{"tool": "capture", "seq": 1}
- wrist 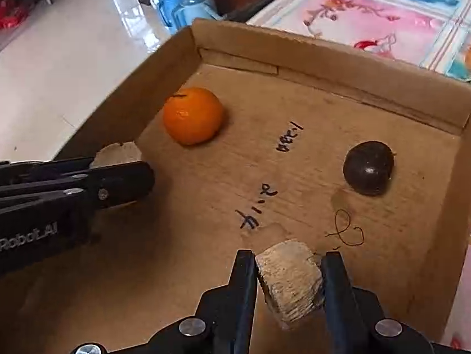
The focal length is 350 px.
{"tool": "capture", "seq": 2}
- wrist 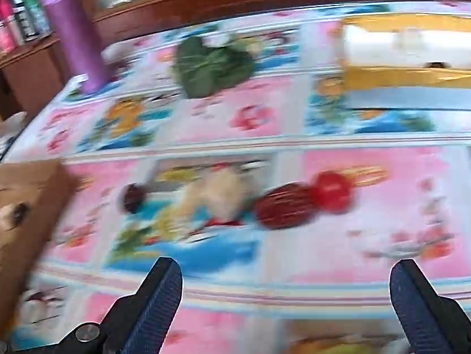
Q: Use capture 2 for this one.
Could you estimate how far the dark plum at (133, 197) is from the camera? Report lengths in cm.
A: 28
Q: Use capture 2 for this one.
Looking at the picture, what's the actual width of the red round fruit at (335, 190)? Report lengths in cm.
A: 3
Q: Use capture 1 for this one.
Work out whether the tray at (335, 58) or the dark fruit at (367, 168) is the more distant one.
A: tray
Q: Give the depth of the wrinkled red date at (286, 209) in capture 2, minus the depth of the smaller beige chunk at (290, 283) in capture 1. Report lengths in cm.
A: 12
